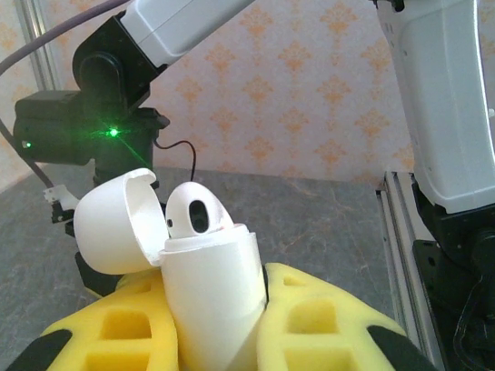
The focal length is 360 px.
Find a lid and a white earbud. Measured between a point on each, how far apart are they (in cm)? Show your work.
Lid: at (122, 235), depth ~ 6.8 cm
White earbud: at (194, 212), depth ~ 7.3 cm
Offset in the image plane ~ 1.4 cm
Depth offset = 7.3 - 6.8 = 0.5 cm
Total distance = sqrt(offset in the image plane**2 + depth offset**2) = sqrt(1.4**2 + 0.5**2) = 1.5 cm
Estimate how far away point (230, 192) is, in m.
0.653
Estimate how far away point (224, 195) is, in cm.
64.7
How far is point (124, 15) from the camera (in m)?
0.278
